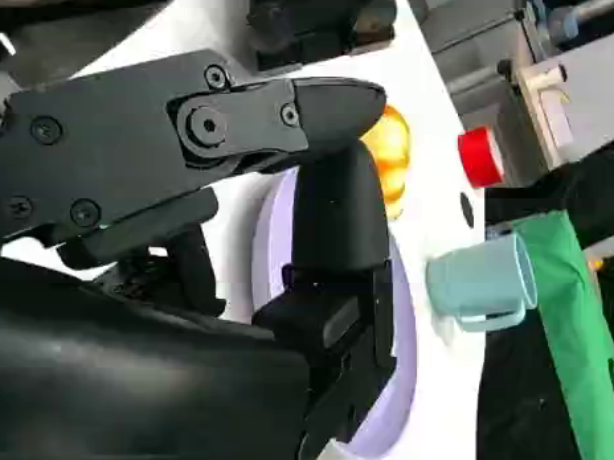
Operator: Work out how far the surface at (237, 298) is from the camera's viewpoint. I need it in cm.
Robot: 28.5 cm
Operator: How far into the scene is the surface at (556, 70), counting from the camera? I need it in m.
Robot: 1.797 m
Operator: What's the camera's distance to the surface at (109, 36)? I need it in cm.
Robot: 119.8 cm
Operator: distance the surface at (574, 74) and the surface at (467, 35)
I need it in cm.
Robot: 42.7 cm
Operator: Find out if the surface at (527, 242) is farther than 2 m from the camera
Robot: no
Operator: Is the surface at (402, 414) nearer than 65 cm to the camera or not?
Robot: yes
